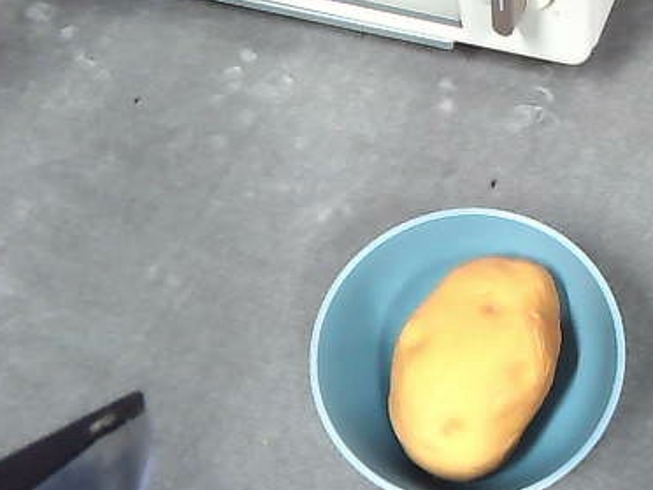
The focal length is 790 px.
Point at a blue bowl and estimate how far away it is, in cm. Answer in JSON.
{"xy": [388, 280], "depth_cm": 34.3}
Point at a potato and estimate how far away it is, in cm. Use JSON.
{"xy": [478, 346], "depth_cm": 29.8}
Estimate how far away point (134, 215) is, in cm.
42.3
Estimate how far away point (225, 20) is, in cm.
47.5
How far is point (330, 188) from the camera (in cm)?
41.0
